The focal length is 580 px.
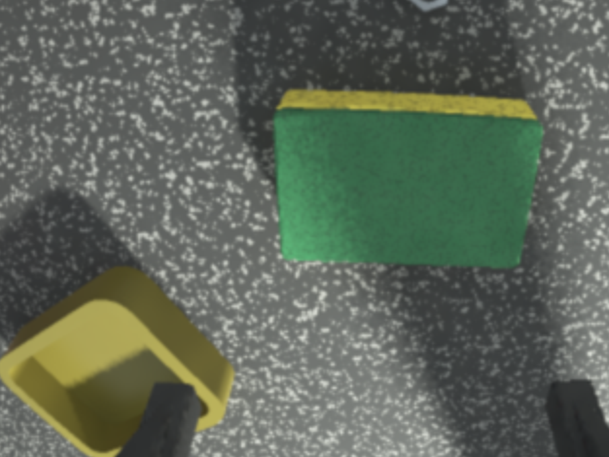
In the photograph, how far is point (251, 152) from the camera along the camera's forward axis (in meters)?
0.213

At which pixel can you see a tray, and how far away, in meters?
(111,362), 0.278 meters

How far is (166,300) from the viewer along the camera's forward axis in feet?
0.827

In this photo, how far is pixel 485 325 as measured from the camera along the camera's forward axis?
0.242m

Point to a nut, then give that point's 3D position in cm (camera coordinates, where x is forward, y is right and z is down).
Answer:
[432, 0], at (17.2, 4.0, -7.3)

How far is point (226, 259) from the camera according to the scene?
0.787 feet

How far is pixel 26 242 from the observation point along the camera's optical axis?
0.249 meters

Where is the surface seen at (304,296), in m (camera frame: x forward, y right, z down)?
(0.245, 0.000, 0.029)

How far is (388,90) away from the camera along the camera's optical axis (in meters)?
0.195

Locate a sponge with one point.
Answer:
[403, 177]

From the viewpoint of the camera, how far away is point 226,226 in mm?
231

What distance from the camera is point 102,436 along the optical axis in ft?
0.974
